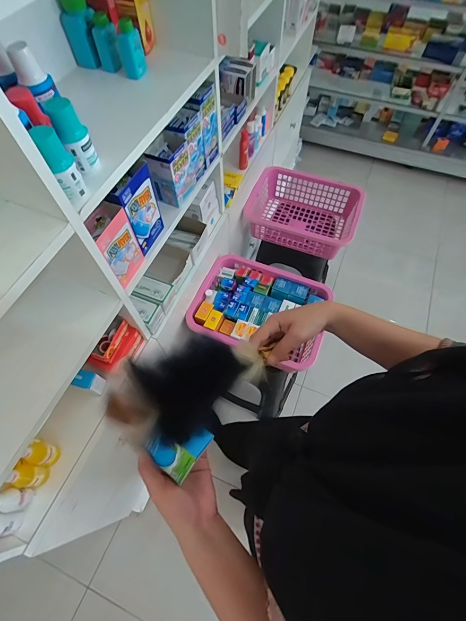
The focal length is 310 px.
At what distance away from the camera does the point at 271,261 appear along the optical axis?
1.296 m

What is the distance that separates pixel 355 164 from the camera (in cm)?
207.1

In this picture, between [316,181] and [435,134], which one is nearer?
[316,181]

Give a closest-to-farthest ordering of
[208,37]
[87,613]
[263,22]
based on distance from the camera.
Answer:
[208,37], [263,22], [87,613]

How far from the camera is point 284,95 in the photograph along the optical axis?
4.142ft

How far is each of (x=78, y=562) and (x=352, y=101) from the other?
270.4cm

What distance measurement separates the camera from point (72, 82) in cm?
64.0

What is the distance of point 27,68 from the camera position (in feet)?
1.500

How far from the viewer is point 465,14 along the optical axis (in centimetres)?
157.1

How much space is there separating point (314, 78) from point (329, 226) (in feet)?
3.816

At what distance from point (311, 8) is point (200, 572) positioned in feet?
5.584

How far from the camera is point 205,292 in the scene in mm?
979

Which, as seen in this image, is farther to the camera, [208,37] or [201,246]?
[201,246]

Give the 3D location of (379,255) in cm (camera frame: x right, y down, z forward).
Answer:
(93.7, -35.4, 195.6)

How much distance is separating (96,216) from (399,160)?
2117 millimetres

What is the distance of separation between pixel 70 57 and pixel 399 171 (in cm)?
204.2

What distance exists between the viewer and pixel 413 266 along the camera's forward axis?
195.3cm

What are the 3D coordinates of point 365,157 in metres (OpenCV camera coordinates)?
(0.888, -1.019, 2.047)

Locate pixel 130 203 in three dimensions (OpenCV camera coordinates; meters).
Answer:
(-0.187, -0.196, 0.561)

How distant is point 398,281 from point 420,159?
77.7 cm

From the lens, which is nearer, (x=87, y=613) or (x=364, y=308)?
(x=87, y=613)

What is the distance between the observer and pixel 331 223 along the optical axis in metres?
1.292

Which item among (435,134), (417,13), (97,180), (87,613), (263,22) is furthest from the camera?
(435,134)
